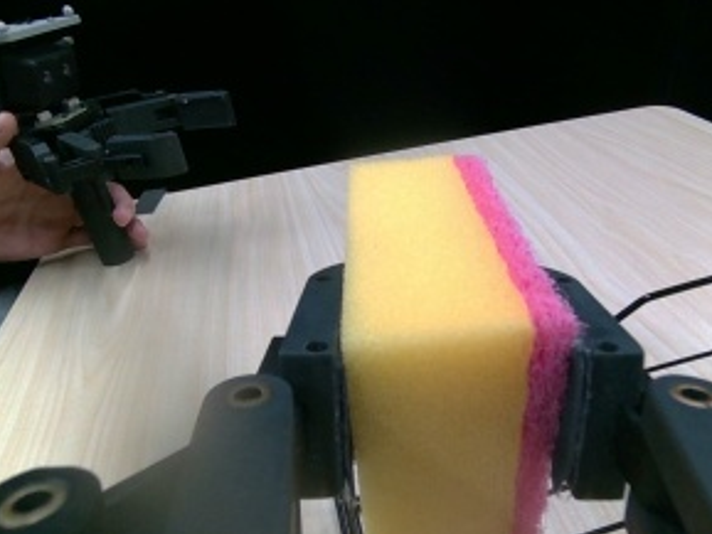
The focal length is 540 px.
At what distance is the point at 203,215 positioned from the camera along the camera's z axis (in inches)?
17.61

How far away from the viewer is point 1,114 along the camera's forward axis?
1.043 feet

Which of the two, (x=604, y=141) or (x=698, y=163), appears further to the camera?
(x=604, y=141)

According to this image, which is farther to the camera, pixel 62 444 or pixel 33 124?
pixel 33 124

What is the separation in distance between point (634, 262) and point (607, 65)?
66.0 centimetres

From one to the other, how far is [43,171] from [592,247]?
32.6 cm

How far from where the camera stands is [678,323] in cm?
26.8

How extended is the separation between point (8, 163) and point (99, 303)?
0.348ft

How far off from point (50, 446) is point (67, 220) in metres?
0.197

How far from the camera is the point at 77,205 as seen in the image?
1.225 feet

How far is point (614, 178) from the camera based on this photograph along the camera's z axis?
408 mm

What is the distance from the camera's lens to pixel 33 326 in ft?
1.143

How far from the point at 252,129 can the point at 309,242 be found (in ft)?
1.495

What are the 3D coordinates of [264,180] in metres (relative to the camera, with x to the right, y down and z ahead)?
(-0.081, -0.078, 0.492)

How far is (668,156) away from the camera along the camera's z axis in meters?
0.427

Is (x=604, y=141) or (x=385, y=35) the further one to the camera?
(x=385, y=35)

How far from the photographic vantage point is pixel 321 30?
74.1cm

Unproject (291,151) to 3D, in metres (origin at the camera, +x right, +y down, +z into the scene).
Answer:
(-0.094, -0.174, 0.816)

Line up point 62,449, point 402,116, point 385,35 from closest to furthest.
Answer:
point 62,449, point 385,35, point 402,116

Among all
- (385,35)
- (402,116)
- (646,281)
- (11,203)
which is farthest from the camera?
(402,116)

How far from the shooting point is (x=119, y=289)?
371mm

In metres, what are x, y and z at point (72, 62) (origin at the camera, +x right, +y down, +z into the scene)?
(-0.178, -0.129, 0.350)

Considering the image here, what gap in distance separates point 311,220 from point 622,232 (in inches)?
8.78
